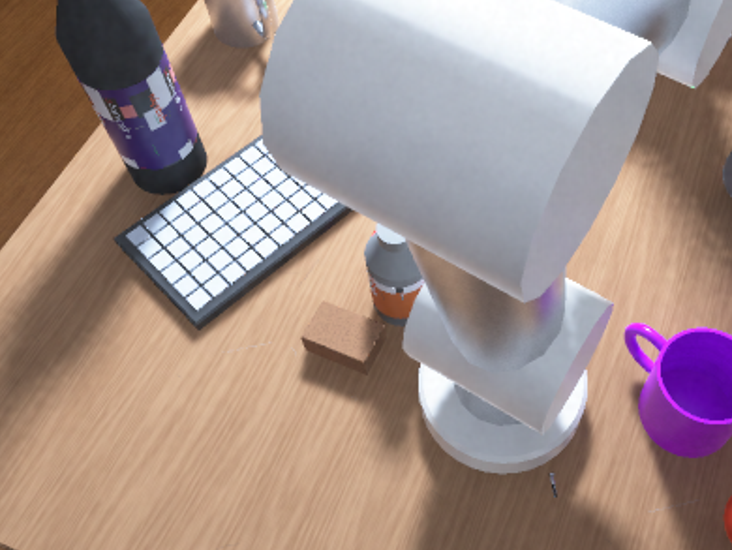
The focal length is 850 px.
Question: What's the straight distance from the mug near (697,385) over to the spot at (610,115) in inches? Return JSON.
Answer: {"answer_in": 19.0}

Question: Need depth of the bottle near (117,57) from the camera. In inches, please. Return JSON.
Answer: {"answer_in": 27.6}

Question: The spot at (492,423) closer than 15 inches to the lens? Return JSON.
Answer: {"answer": false}

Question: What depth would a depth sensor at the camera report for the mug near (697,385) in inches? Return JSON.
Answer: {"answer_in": 27.6}

